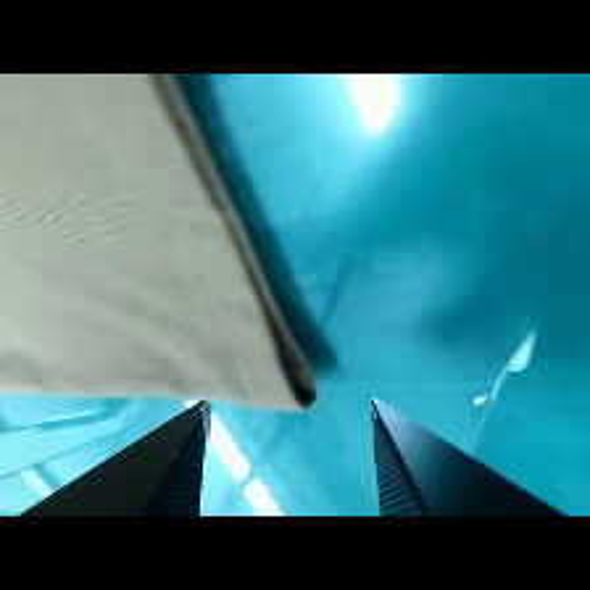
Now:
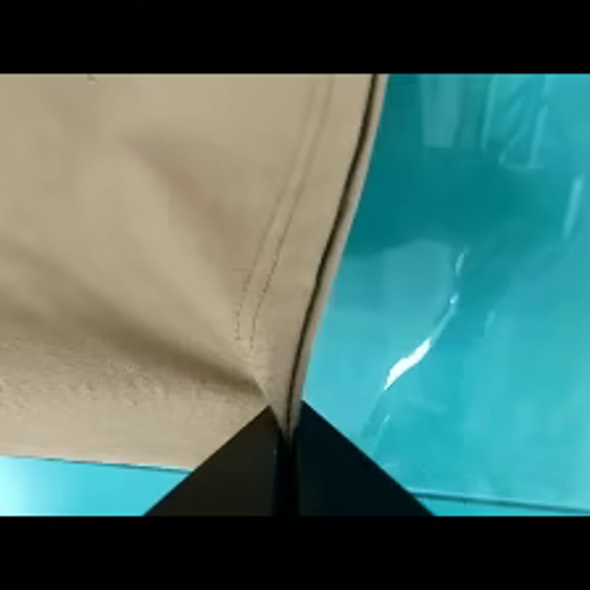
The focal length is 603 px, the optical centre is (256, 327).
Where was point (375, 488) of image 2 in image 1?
on the gripper
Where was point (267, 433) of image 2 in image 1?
on the gripper
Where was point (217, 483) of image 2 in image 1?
on the gripper
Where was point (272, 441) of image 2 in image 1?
on the gripper
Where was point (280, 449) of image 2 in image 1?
on the gripper
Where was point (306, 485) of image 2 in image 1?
on the gripper
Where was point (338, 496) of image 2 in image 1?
on the gripper
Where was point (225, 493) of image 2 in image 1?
on the gripper
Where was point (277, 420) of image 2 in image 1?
on the gripper
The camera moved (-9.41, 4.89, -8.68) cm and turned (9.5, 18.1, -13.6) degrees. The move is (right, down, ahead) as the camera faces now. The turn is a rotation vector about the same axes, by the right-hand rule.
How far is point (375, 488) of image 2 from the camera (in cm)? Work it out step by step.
Match in image 1: it moves with the camera, so can't triangulate
Depth by eye ≈ 11.2 cm
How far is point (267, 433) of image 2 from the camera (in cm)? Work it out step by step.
Match in image 1: it moves with the camera, so can't triangulate
Depth by eye ≈ 14.1 cm
